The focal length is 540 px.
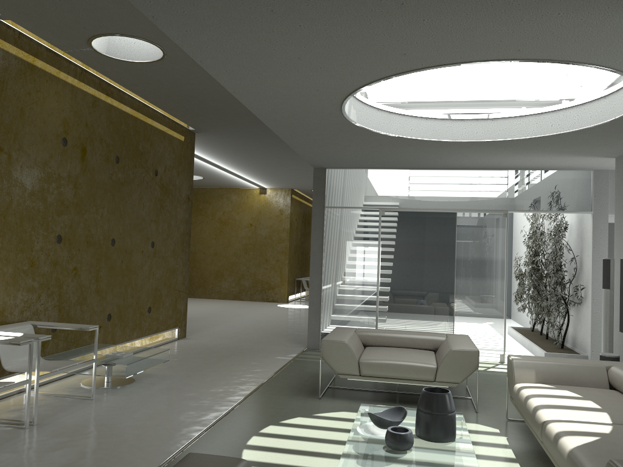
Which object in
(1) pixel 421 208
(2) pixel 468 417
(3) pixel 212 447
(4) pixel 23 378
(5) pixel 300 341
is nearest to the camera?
(3) pixel 212 447

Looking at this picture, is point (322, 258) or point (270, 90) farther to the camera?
point (322, 258)

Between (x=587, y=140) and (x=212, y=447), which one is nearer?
(x=212, y=447)

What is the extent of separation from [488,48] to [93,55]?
3924 mm

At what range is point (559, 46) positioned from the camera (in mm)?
3277

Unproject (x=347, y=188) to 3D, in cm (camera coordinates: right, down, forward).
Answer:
(54, -67, 802)

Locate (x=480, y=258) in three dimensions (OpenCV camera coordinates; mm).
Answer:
(2370, 354, 7575)

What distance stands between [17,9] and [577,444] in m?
5.07

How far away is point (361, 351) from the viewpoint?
18.3ft

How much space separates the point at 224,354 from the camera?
7321 mm

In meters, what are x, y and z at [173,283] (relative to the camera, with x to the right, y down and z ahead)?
(-2.08, 0.76, 8.14)

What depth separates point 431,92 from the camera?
5.15 meters

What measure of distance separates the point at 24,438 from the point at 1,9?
3387mm

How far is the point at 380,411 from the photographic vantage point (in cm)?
415

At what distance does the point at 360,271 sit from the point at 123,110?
3885 millimetres

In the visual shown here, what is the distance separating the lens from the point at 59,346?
5.55 m

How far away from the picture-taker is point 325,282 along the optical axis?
8011 millimetres

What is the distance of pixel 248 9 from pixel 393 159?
447cm

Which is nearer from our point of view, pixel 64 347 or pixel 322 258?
pixel 64 347

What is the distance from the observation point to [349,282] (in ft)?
26.1

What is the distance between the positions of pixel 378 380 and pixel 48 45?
454cm

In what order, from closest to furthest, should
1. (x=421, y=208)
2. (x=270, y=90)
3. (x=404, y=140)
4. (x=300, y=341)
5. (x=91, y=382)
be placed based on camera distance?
(x=270, y=90) → (x=91, y=382) → (x=404, y=140) → (x=421, y=208) → (x=300, y=341)

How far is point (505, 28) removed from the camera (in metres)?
3.06
